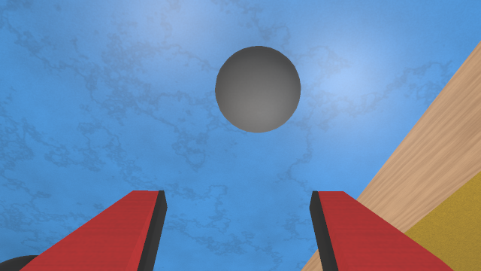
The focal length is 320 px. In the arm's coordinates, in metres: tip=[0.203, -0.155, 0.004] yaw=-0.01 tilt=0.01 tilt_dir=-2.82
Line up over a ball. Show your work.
Ball: pixel (258, 89)
Going straight down, the gripper lands at: (240, 102)
Error right in the image ≈ 0.007 m
Error up in the image ≈ 0.006 m
Image right, in the arm's axes = (cos(yaw), sin(yaw)) = (cos(-0.01), sin(-0.01)) = (1.000, -0.010)
Image up, in the arm's axes = (-sin(yaw), cos(yaw)) = (0.010, 1.000)
Move = error right * image right + error up * image up = 0.007 * (1.000, -0.010) + 0.006 * (0.010, 1.000) = (0.007, 0.006) m
New position = tip + move = (0.203, -0.155) + (0.007, 0.006) = (0.210, -0.149) m
Length of the move = sqrt(0.007^2 + 0.006^2) = 0.009 m
Lined up to begin with (within 0.02 m)? 0.009 < 0.02, so yes
